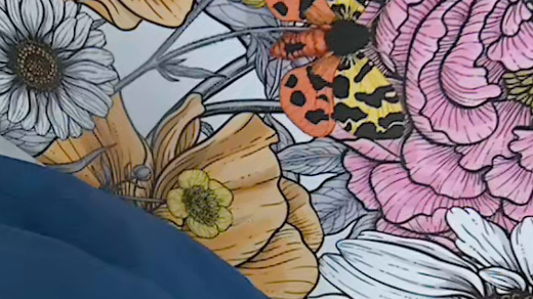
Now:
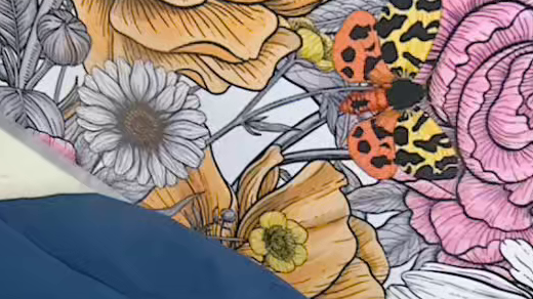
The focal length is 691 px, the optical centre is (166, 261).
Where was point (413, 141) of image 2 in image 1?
[355, 94]
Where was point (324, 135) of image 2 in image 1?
[252, 84]
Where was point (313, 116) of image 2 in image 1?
[239, 60]
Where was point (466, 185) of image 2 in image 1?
[413, 146]
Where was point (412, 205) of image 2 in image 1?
[351, 167]
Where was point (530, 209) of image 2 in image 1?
[482, 175]
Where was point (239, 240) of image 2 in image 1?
[155, 201]
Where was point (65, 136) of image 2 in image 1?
out of view
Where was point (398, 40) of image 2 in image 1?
out of view
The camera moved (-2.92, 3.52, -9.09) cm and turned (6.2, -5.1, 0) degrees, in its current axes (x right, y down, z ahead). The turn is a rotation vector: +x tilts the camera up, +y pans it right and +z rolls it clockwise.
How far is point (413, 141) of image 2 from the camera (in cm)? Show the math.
In image 1: (355, 94)
Lens distortion: small, but non-square pixels can throw off triangulation
Depth by eye ~ 57.5 cm
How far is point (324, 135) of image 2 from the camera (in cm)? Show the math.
In image 1: (252, 84)
Lens distortion: small, but non-square pixels can throw off triangulation
Depth by eye ~ 59.8 cm
